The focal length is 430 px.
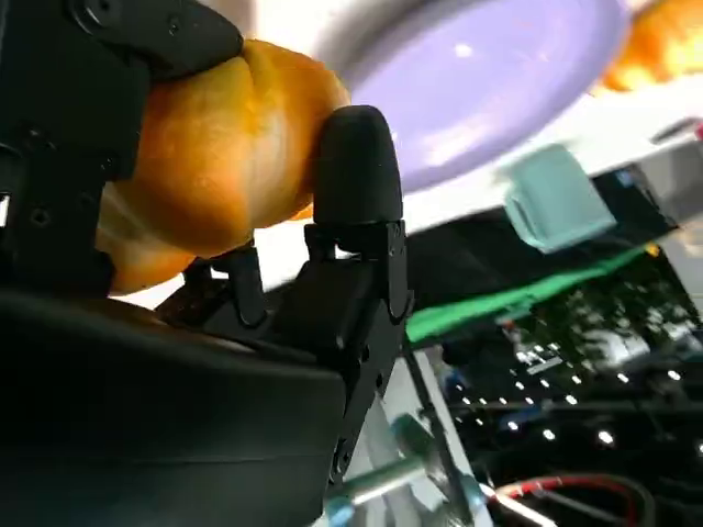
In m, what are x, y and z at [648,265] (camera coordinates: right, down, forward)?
(2.642, -0.024, 3.796)

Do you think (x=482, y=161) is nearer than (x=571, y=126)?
Yes

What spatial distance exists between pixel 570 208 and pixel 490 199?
0.418 feet

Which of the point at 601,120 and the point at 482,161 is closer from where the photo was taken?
the point at 482,161

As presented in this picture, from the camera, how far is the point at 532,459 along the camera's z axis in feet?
13.360

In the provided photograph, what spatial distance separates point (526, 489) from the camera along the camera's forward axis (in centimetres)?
359.9

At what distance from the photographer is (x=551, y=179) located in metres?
0.441

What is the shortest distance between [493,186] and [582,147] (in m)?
0.107

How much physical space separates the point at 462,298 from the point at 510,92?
26.73 inches

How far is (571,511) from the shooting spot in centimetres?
344.1

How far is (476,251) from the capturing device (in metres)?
0.940

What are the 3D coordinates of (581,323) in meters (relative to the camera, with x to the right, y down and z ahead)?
(2.163, 0.524, 4.029)

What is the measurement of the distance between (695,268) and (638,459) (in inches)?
98.34

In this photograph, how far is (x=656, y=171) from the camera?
1.908m

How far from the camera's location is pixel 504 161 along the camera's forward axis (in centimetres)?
43.9

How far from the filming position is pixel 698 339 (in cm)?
371.6

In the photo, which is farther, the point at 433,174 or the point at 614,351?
the point at 614,351

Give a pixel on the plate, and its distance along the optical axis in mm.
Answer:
(493, 78), 275 mm

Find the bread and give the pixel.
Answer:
(209, 164)
